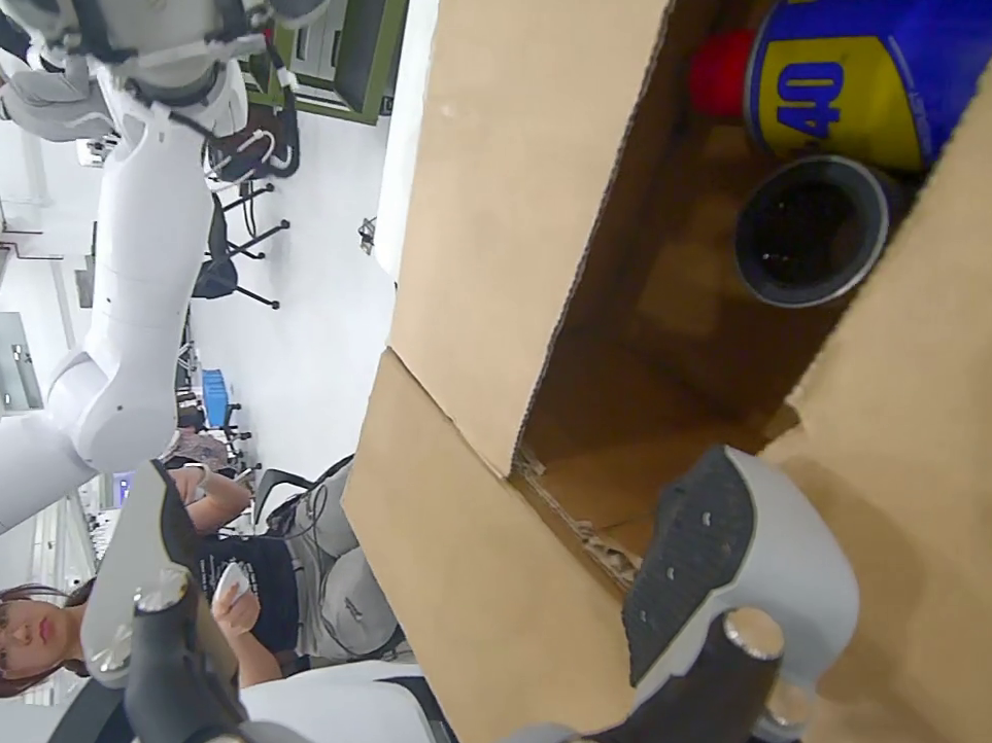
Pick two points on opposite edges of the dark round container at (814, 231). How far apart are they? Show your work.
Real size: about 5.1 cm
Opposite edges: (772, 306), (848, 158)
Apparent size = sqrt((848 - 772)^2 + (306 - 158)^2) = 166 px
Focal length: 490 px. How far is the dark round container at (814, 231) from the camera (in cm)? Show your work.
Depth = focal length * real size / apparent size = 490 * 5.1 / 166 = 15.1 cm
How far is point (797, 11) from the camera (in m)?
0.152
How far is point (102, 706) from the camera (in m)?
0.076
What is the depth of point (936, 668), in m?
0.079
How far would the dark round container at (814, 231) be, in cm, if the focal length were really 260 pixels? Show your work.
Depth = focal length * real size / apparent size = 260 * 5.1 / 166 = 8.0 cm
